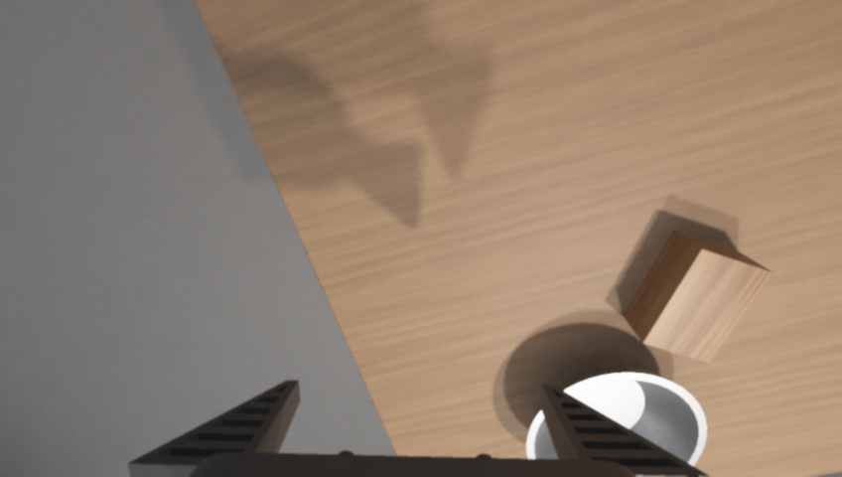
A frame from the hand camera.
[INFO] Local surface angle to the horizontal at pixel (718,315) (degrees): 0
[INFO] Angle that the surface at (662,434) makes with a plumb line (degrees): 34
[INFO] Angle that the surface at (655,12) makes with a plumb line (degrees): 90
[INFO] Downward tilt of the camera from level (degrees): 68
